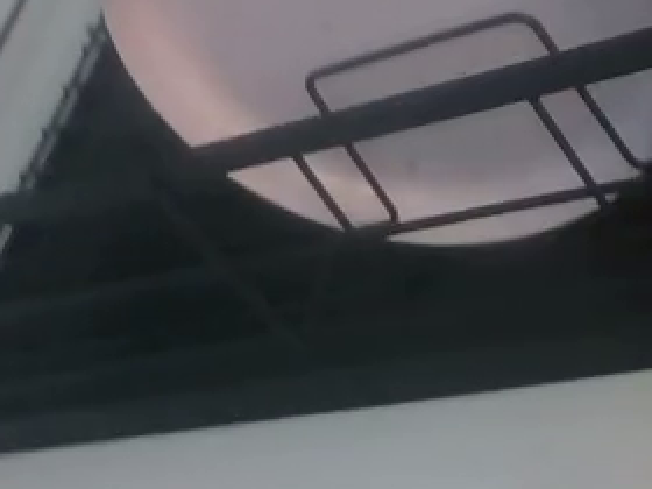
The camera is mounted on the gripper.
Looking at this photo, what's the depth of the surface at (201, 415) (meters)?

0.537 m

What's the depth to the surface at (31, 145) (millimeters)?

776 mm

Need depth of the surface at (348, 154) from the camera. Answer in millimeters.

489 mm

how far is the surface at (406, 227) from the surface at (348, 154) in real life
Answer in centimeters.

3.2 cm

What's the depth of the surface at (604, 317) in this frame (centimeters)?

44.1 cm

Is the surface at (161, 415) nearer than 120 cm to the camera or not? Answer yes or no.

yes

